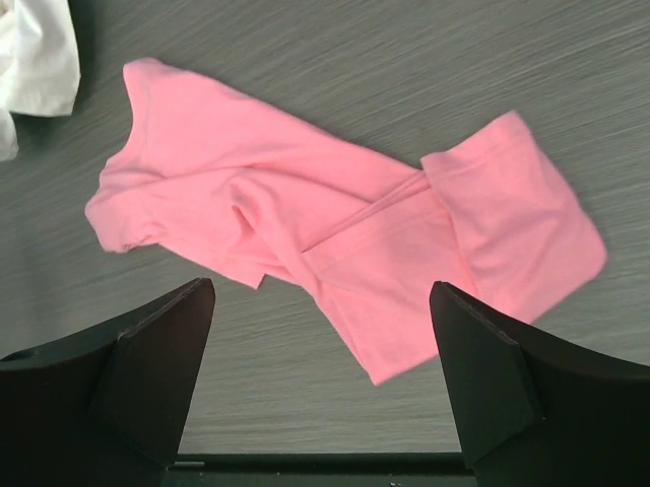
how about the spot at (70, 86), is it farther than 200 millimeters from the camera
yes
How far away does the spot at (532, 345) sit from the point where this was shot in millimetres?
Its depth is about 86 millimeters.
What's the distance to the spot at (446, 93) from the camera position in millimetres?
Its depth is about 315 millimeters.
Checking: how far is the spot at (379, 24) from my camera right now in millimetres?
335 millimeters or so.
